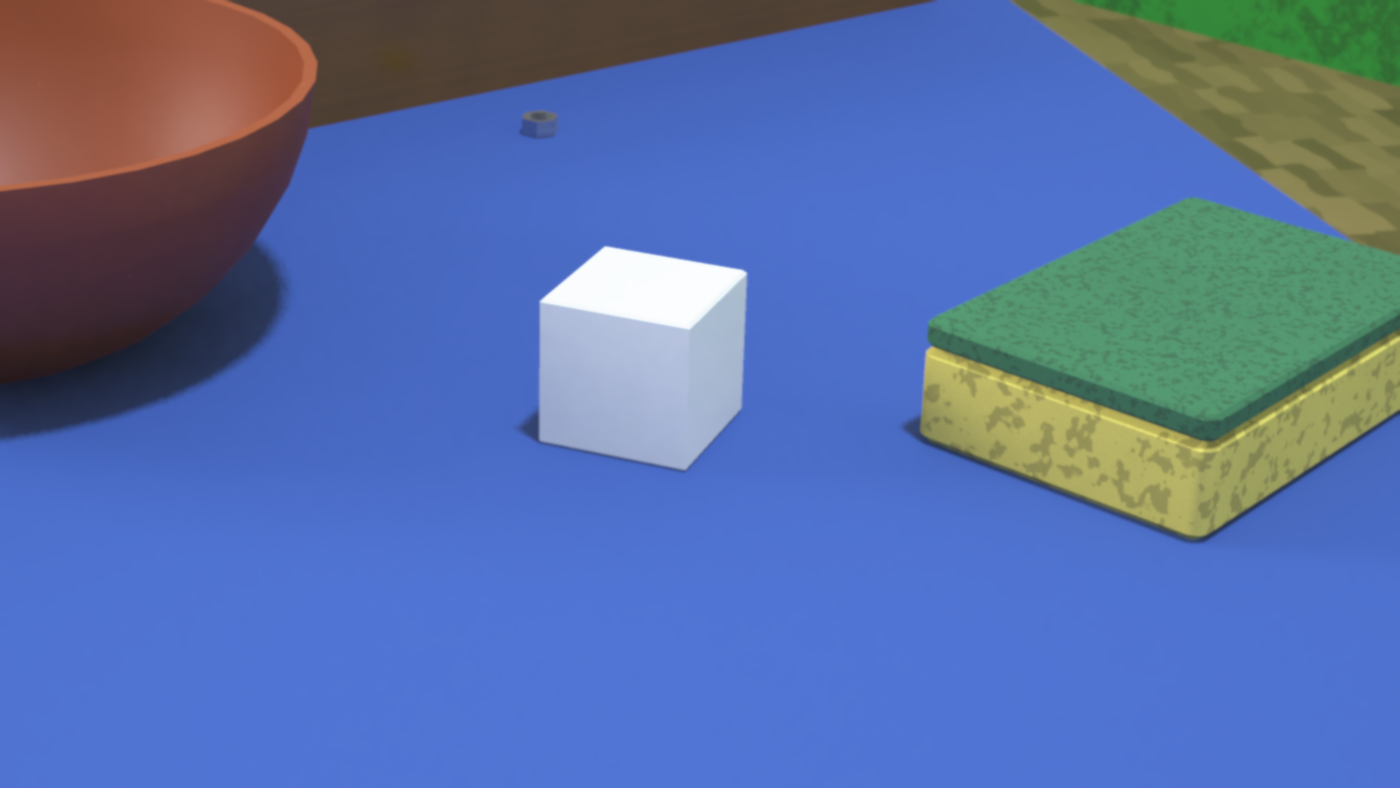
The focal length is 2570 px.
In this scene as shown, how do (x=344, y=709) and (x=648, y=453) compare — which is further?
(x=648, y=453)

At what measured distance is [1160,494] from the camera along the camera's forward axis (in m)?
0.529

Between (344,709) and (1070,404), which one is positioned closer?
(344,709)

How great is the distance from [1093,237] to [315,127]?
228mm

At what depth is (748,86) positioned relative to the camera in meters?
0.796

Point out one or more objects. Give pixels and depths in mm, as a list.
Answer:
- cube [642, 357]: 543 mm
- nut [539, 124]: 743 mm

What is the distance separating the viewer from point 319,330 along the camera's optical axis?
614 millimetres

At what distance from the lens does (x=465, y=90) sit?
2.549 ft

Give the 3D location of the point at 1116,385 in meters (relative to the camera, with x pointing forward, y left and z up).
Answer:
(0.529, -0.086, 0.002)

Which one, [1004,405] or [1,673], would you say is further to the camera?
[1004,405]

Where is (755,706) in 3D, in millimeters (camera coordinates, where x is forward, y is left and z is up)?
(465, -10, -57)

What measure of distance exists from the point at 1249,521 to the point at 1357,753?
0.089 m

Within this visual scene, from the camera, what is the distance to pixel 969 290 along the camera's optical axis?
0.650 metres

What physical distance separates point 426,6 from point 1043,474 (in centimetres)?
29.2

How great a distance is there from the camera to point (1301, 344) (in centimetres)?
55.1

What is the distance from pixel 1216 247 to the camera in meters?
0.601

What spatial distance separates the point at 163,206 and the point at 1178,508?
0.220m

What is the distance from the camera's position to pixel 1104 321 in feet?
1.833
